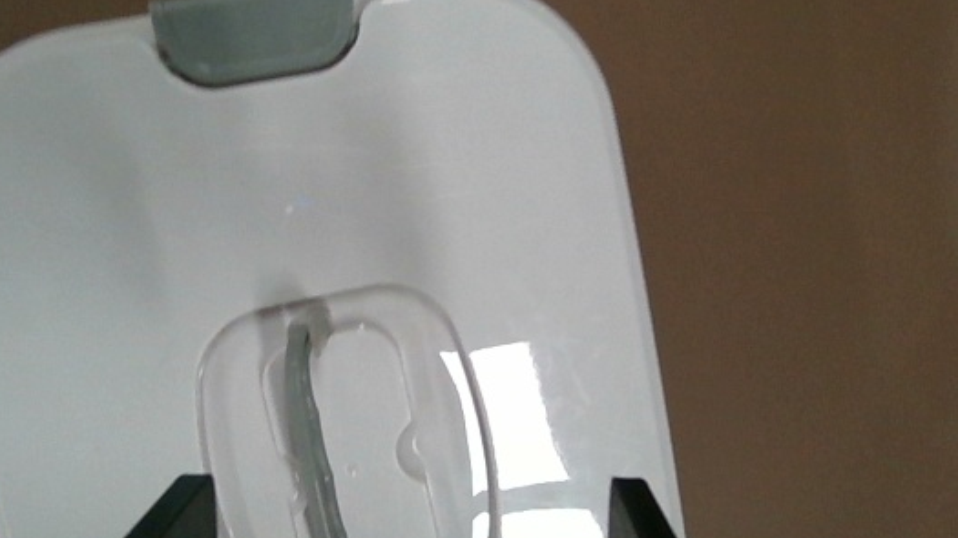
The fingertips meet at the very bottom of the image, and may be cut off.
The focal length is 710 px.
Prompt: How far the fingers are from the glossy white plastic lid at (115,208)?
A. 30.2 cm
B. 2.9 cm
C. 6.4 cm
D. 13.9 cm
Response: D

